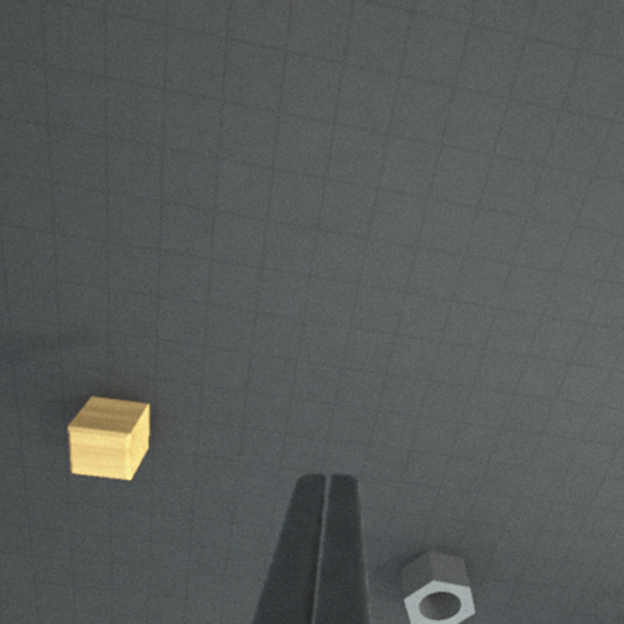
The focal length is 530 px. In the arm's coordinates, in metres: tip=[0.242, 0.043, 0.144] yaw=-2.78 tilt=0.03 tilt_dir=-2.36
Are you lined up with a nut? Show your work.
Nut: at (433, 579)
Spot straight below the gripper: (338, 313)
Offset right in the image ≈ 0.045 m
Offset up in the image ≈ -0.130 m
Image right, in the arm's axes = (cos(yaw), sin(yaw)) = (cos(-2.78), sin(-2.78)) = (-0.935, -0.354)
Image up, in the arm's axes = (-sin(yaw), cos(yaw)) = (0.354, -0.935)
Move = offset right * image right + offset up * image up = 0.045 * (-0.935, -0.354) + (-0.130) * (0.354, -0.935) = (-0.088, 0.106) m
Target = tip + move = (0.242, 0.043) + (-0.088, 0.106) = (0.154, 0.149) m
Distance to move = sqrt((-0.088)^2 + 0.106^2) = 0.138 m
Lined up (within 0.02 m)? 0.138 >= 0.02, so no
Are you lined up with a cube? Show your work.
Cube: at (108, 438)
Spot straight below the gripper: (338, 313)
Offset right in the image ≈ -0.087 m
Offset up in the image ≈ -0.043 m
Image right, in the arm's axes = (cos(yaw), sin(yaw)) = (cos(-2.78), sin(-2.78)) = (-0.935, -0.354)
Image up, in the arm's axes = (-sin(yaw), cos(yaw)) = (0.354, -0.935)
Move = offset right * image right + offset up * image up = -0.087 * (-0.935, -0.354) + (-0.043) * (0.354, -0.935) = (0.066, 0.071) m
Target = tip + move = (0.242, 0.043) + (0.066, 0.071) = (0.308, 0.114) m
Distance to move = sqrt(0.066^2 + 0.071^2) = 0.097 m
Lined up (within 0.02 m)? 0.097 >= 0.02, so no
